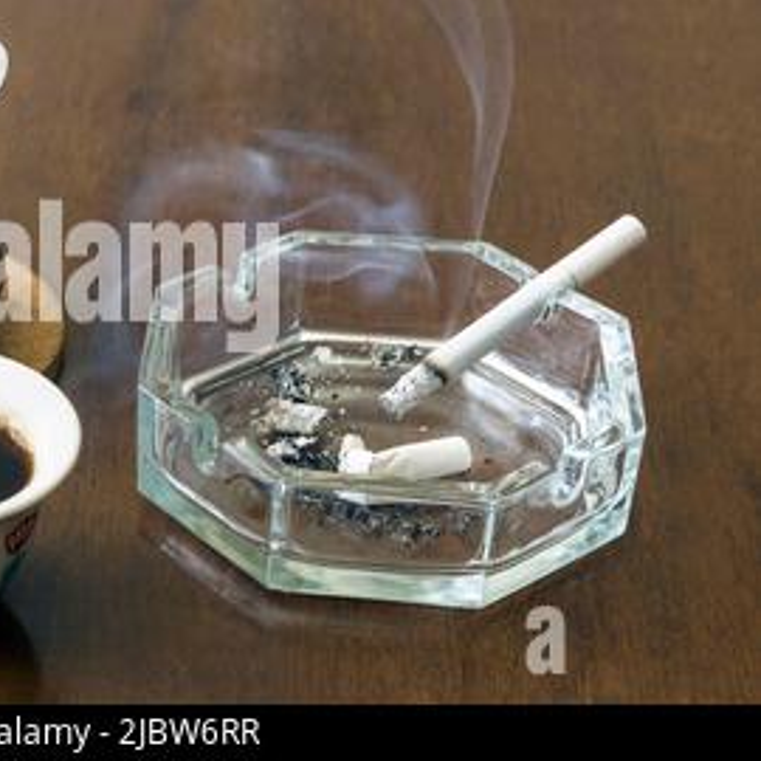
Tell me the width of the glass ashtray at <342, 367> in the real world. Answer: 0.111 m
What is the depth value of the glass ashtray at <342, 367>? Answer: 0.638 m
